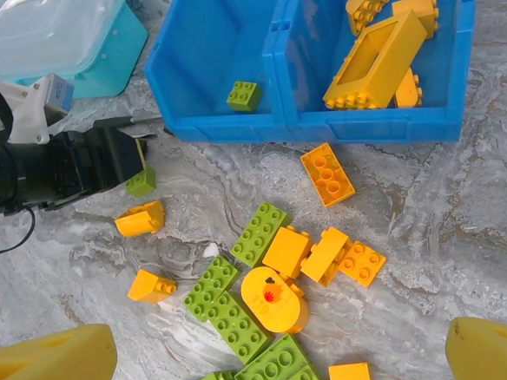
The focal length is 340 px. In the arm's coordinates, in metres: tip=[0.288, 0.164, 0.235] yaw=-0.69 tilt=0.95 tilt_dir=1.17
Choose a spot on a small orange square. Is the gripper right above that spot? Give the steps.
Small orange square: pixel (290, 246)
Going straight down, the gripper lands at: (381, 358)
Gap right in the picture ≈ -0.063 m
Gap up in the picture ≈ 0.094 m
Picture right, in the arm's axes = (cos(yaw), sin(yaw)) = (cos(-0.69), sin(-0.69)) = (0.771, -0.637)
Picture up, in the arm's axes = (-sin(yaw), cos(yaw)) = (0.637, 0.771)
Move = gap right · picture right + gap up · picture up = -0.063 · (0.771, -0.637) + 0.094 · (0.637, 0.771) = (0.011, 0.113) m
Goal = tip + move = (0.288, 0.164) + (0.011, 0.113) = (0.299, 0.277) m
Length of the move = √(0.011² + 0.113²) = 0.114 m
Lined up (within 0.02 m)? 0.114 ≥ 0.02, so no
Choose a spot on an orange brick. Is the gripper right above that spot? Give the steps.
Orange brick: pixel (331, 181)
Going straight down, the gripper lands at: (381, 358)
Gap right in the picture ≈ -0.021 m
Gap up in the picture ≈ 0.156 m
Picture right, in the arm's axes = (cos(yaw), sin(yaw)) = (cos(-0.69), sin(-0.69)) = (0.771, -0.637)
Picture up, in the arm's axes = (-sin(yaw), cos(yaw)) = (0.637, 0.771)
Move = gap right · picture right + gap up · picture up = -0.021 · (0.771, -0.637) + 0.156 · (0.637, 0.771) = (0.083, 0.134) m
Goal = tip + move = (0.288, 0.164) + (0.083, 0.134) = (0.371, 0.298) m
Length of the move = √(0.083² + 0.134²) = 0.158 m
Lined up (within 0.02 m)? 0.158 ≥ 0.02, so no
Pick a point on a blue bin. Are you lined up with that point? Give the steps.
Blue bin: pixel (285, 45)
Going straight down, the gripper lands at: (381, 358)
Gap right in the picture ≈ -0.030 m
Gap up in the picture ≈ 0.244 m
Picture right, in the arm's axes = (cos(yaw), sin(yaw)) = (cos(-0.69), sin(-0.69)) = (0.771, -0.637)
Picture up, in the arm's axes = (-sin(yaw), cos(yaw)) = (0.637, 0.771)
Move = gap right · picture right + gap up · picture up = -0.030 · (0.771, -0.637) + 0.244 · (0.637, 0.771) = (0.132, 0.207) m
Goal = tip + move = (0.288, 0.164) + (0.132, 0.207) = (0.420, 0.371) m
Length of the move = √(0.132² + 0.207²) = 0.246 m
Lined up (within 0.02 m)? 0.246 ≥ 0.02, so no
